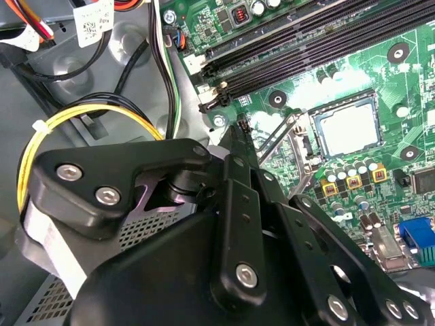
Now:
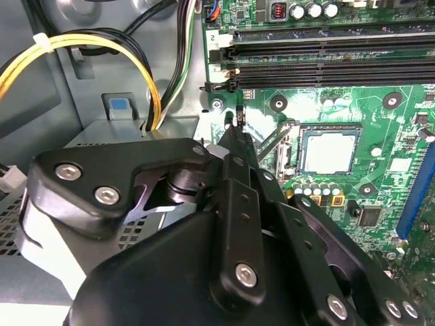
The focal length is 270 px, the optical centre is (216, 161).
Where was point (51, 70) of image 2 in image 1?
[72, 140]
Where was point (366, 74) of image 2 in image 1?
[356, 37]
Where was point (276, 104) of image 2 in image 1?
[276, 100]
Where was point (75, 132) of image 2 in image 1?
hidden
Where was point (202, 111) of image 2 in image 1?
[210, 130]
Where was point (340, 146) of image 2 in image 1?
[358, 118]
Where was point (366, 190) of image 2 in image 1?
[408, 154]
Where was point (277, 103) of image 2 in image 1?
[276, 99]
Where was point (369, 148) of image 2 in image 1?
[393, 110]
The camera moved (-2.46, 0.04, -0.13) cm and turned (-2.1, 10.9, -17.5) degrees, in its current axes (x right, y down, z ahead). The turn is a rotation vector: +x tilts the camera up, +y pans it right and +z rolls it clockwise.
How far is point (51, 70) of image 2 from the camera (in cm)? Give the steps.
Match in image 1: (72, 140)
Lens distortion: small
With the camera's turn undone = (72, 140) rotated by (2.1, -10.9, 17.5) degrees = (14, 70)
Parallax in x = 14 - 51 = -37 px
Pixels from centre = 14 - 216 = -202 px
Depth = (focal length × move right - pixels from centre × move ahead) / parallax = (270 × (-2.46) - (-202) × (-0.13)) / (-37) = (-664.2 - 26.26) / (-37) = -690.46 / (-37) = 18.7 cm
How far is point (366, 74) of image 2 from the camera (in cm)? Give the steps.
Match in image 1: (356, 37)
Lens distortion: small
With the camera's turn undone = (356, 37) rotated by (2.1, -10.9, 17.5) degrees = (327, 73)
Parallax in x = 327 - 366 = -39 px
Pixels from centre = 327 - 216 = 111 px
Depth = (focal length × move right - pixels from centre × move ahead) / parallax = (270 × (-2.46) - 111 × (-0.13)) / (-39) = (-664.2 - (-14.43)) / (-39) = -649.77 / (-39) = 16.7 cm
